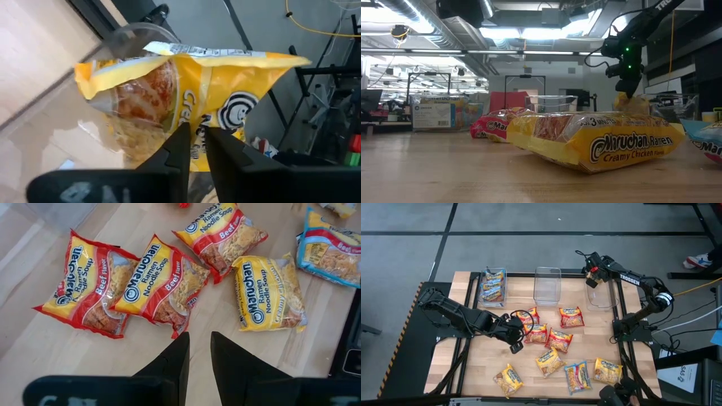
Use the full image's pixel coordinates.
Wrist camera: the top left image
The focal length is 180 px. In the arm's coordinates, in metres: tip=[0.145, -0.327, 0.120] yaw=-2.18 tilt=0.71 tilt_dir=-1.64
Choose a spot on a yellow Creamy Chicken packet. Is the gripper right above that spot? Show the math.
Yellow Creamy Chicken packet: pixel (192, 96)
Going straight down, the gripper lands at: (125, 115)
Error right in the picture ≈ -0.013 m, ignoring height (the point only appears right of the landing spot because of the viewpoint)
Error up in the picture ≈ 0.021 m
Picture right, in the arm's axes = (cos(yaw), sin(yaw)) = (cos(-2.18), sin(-2.18)) = (-0.572, -0.820)
Picture up, in the arm's axes = (-sin(yaw), cos(yaw)) = (0.820, -0.572)
Move = error right · picture right + error up · picture up = -0.013 · (-0.572, -0.820) + 0.021 · (0.820, -0.572) = (0.025, -0.001) m
Target = tip + move = (0.145, -0.327) + (0.025, -0.001) = (0.170, -0.328) m
Distance to move = √(0.025² + (-0.001)²) = 0.025 m
Lined up (within 0.02 m)? 0.025 ≥ 0.02, so no
